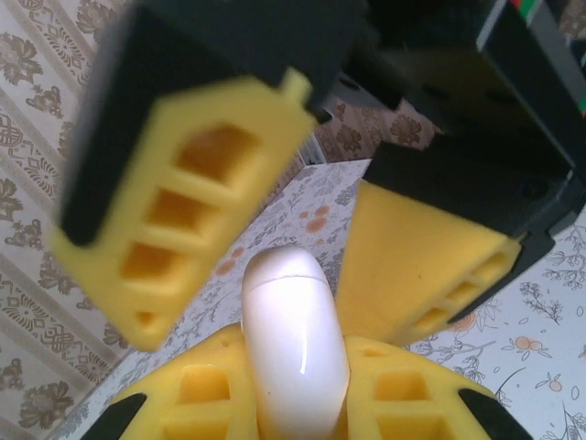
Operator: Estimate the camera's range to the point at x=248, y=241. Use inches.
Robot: 27.2 in.
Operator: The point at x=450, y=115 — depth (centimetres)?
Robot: 8.7 cm.
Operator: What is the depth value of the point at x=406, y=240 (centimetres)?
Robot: 11.0 cm.
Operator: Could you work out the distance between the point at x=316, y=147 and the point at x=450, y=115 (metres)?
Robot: 0.816 m.
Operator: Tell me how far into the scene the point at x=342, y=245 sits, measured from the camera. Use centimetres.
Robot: 55.2 cm.
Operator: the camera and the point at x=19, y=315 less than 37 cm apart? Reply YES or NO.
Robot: NO.
